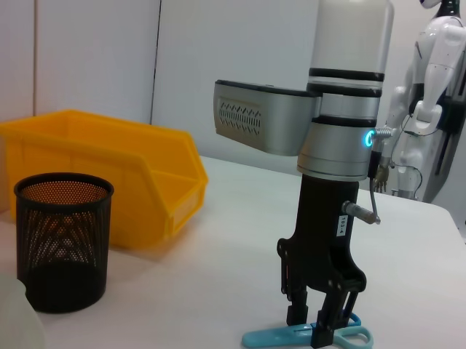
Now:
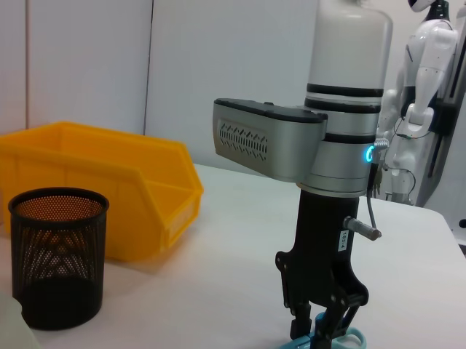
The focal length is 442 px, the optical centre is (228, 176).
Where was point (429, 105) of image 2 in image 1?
[438, 102]
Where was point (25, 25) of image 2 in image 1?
[34, 12]
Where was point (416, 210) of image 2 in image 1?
[422, 205]
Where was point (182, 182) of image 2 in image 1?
[187, 171]
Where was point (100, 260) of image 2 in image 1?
[104, 245]
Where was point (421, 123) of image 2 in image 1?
[429, 121]
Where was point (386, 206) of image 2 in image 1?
[392, 201]
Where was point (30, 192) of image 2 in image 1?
[36, 176]
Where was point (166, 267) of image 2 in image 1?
[170, 255]
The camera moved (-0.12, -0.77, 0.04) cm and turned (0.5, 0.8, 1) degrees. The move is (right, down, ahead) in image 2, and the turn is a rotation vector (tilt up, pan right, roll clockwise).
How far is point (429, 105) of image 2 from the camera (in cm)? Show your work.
Same point in image 1: (438, 102)
Lens distortion: small
With the camera's turn undone = (438, 102) rotated by (-0.5, -0.8, -1) degrees = (429, 103)
Disparity in y = 103 − 105 = -2 px, too small to triangulate
Estimated depth ≈ 187.4 cm
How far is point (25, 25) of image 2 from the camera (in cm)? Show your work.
Same point in image 1: (34, 12)
Lens distortion: small
With the camera's turn undone = (34, 12) rotated by (-0.5, -0.8, -1) degrees = (24, 19)
Disparity in y = 19 − 25 = -6 px, too small to triangulate
Estimated depth ≈ 53.4 cm
